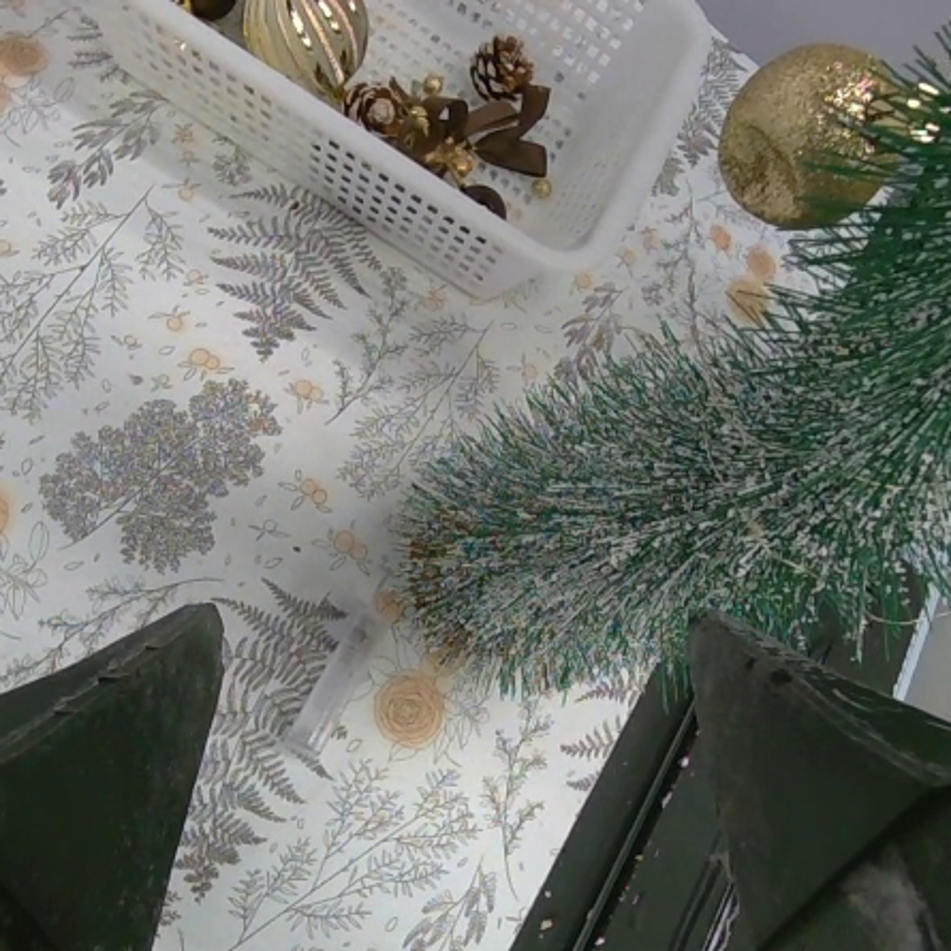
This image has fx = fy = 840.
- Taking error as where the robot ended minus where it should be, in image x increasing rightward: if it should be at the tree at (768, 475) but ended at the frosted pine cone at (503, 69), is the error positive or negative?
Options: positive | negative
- negative
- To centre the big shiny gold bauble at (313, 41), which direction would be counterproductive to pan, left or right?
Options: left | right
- right
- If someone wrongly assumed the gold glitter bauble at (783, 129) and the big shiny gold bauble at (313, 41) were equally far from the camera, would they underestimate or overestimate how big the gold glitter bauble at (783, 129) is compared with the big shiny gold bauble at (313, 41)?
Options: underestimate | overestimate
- overestimate
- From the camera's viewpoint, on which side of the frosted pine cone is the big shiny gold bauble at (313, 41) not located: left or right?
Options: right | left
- right
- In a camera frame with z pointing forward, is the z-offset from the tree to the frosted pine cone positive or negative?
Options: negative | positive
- positive
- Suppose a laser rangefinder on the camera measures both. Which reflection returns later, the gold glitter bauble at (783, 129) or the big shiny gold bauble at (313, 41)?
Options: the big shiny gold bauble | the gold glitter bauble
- the big shiny gold bauble
